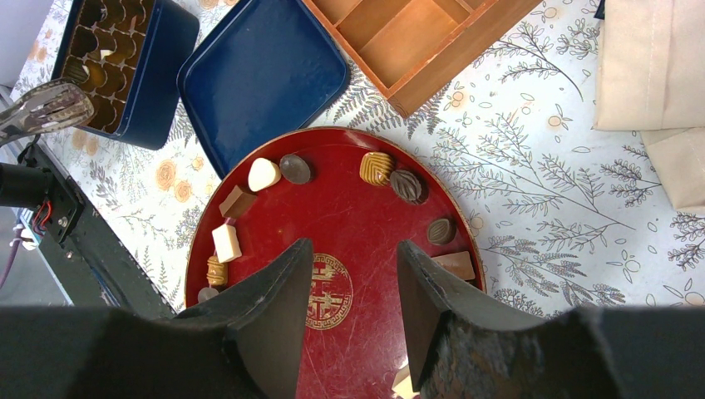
> How far forward of the tool tip is the glossy red plate at (338, 211), along the tool axis? (in centimeters) Number only.
13
> How far forward of the tool tip is the round brown chocolate at (294, 168), along the tool axis? (in centimeters) Number only.
16
> The round brown chocolate at (294, 168): left or right of the hand?
left
> In the photo, does the glossy red plate at (338, 211) appear to the left of the hand?
Yes
